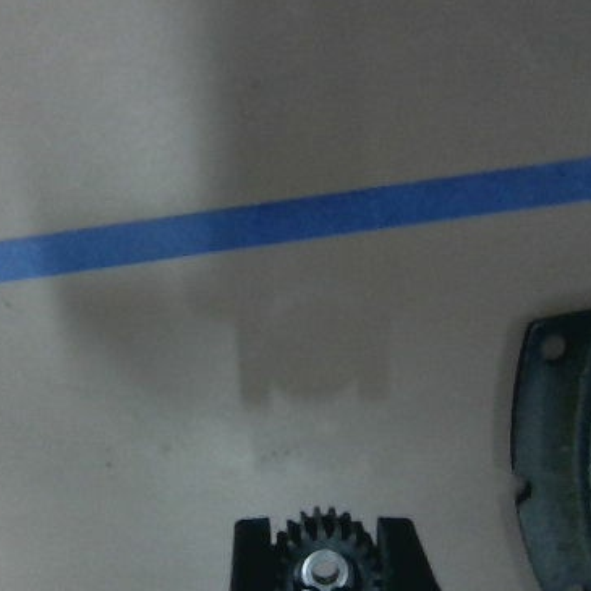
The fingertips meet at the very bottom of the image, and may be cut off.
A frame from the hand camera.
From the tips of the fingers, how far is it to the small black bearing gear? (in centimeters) 0.7 centimetres
